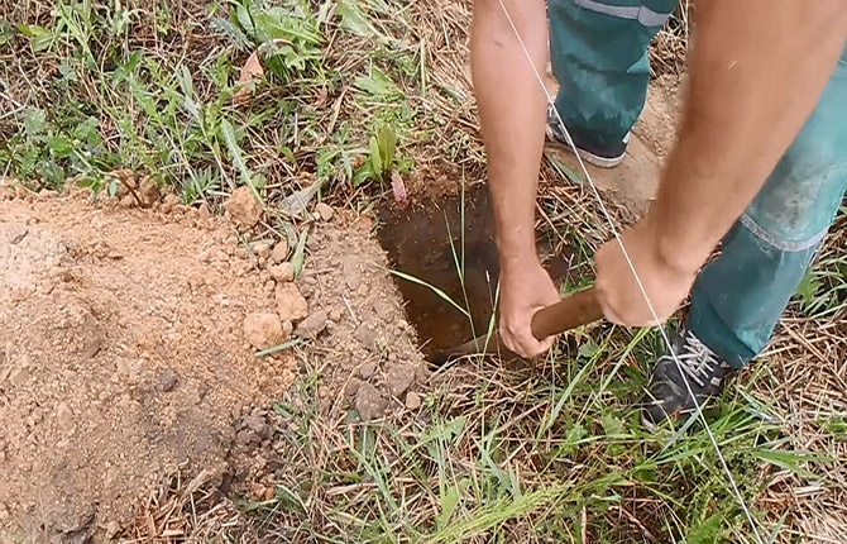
From the image, the width of the dark hole in ground is estimated at 0.3 meters.
